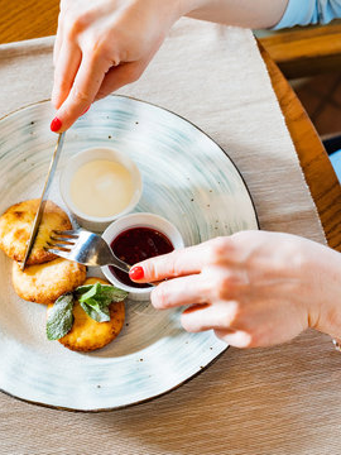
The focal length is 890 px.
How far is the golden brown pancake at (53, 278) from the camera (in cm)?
70.7
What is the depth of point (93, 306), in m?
0.690
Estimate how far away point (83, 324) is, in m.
0.694
